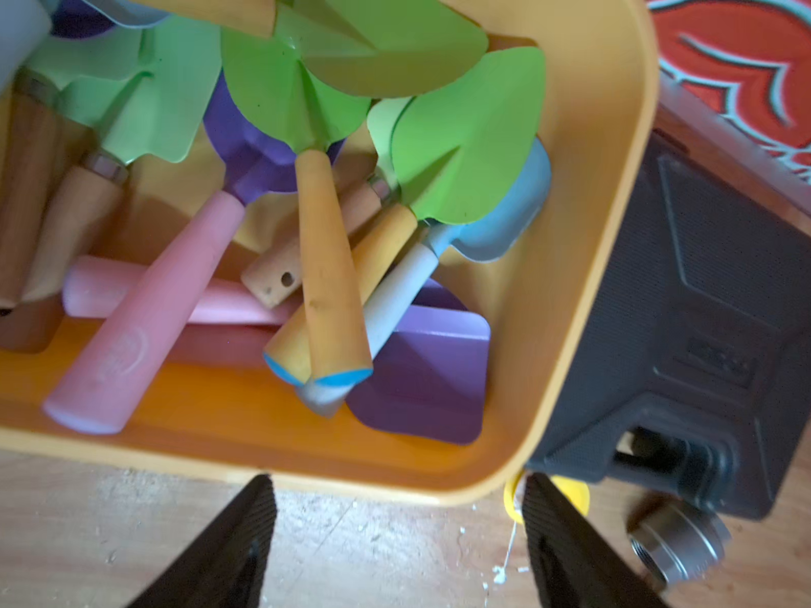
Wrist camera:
**With fingers that open to 10 cm, is the green blade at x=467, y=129 narrow enough for the gripper to close around it?
Options: Yes | No**
Yes

**To reach the green blade, does the orange handle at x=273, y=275 need to go left or right, judging by the image?
Options: left | right**
right

**Which direction on screen, down or up, brings the orange handle to the green blade?
Options: up | down**
up

**which direction does the black tool case at x=726, y=297 need to be dragged to reach the orange handle, right or left?
Options: left | right**
left

**Which way, up or down in the image, would the green blade have to slide to end up at the black tool case at x=726, y=297?
Options: up | down**
down

